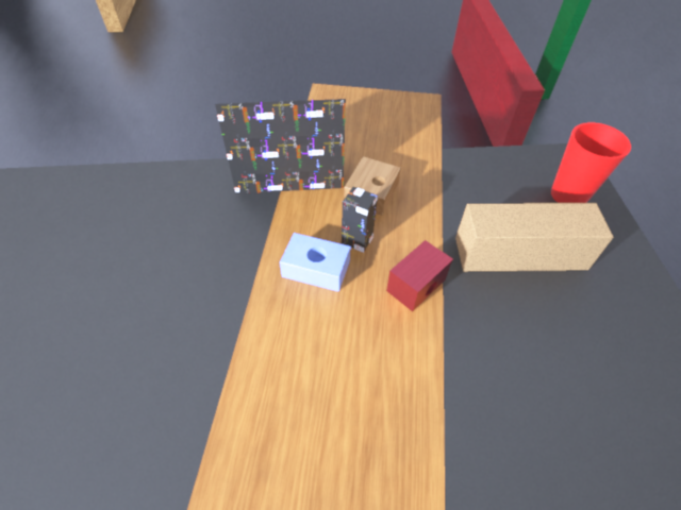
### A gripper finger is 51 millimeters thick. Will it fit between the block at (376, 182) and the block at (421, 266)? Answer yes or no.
Yes.

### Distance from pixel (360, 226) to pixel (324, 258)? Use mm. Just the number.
58

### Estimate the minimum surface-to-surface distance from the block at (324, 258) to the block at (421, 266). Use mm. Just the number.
52

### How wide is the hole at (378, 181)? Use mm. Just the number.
18

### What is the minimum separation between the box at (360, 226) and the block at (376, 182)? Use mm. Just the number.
38

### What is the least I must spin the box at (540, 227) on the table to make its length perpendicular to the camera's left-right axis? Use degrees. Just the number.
88

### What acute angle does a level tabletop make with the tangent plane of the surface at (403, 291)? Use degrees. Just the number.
90

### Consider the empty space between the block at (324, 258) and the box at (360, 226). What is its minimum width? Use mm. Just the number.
19

